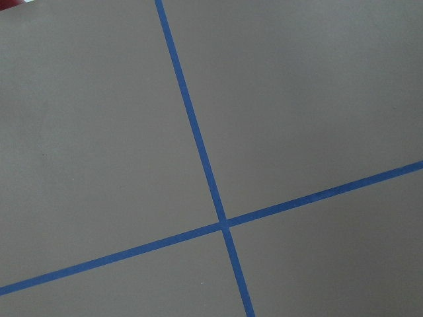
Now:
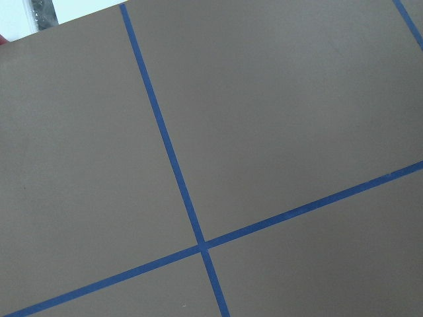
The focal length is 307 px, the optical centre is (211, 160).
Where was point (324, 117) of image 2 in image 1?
[359, 96]
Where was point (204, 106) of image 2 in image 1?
[232, 79]
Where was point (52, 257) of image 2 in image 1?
[69, 227]
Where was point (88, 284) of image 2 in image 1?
[106, 255]
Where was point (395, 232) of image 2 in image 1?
out of view
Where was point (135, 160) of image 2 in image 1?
[157, 132]
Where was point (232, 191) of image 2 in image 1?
[257, 169]
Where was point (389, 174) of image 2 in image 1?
out of view
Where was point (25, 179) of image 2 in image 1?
[43, 146]
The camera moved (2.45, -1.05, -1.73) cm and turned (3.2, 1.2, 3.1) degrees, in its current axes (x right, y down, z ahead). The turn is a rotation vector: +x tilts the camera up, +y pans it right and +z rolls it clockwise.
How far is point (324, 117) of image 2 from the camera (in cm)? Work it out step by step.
Match in image 1: (359, 96)
Lens distortion: small
With the camera's turn undone = (359, 96) rotated by (-3.2, -1.2, -3.1) degrees = (347, 107)
Shift in x = 347 − 324 = 23 px
Pixels from centre = 347 − 211 = 136 px
Depth = (focal length × move right − pixels from centre × move ahead) / shift = (307 × 2.45 − 136 × (-1.73)) / 23 = (752.15 − (-235.28)) / 23 = 987.43 / 23 = 42.9 cm
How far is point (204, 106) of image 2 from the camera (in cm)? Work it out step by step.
Match in image 1: (232, 79)
Lens distortion: small
With the camera's turn undone = (232, 79) rotated by (-3.2, -1.2, -3.1) degrees = (221, 96)
Shift in x = 221 − 204 = 17 px
Pixels from centre = 221 − 211 = 10 px
Depth = (focal length × move right − pixels from centre × move ahead) / shift = (307 × 2.45 − 10 × (-1.73)) / 17 = (752.15 − (-17.3)) / 17 = 769.45 / 17 = 45.3 cm
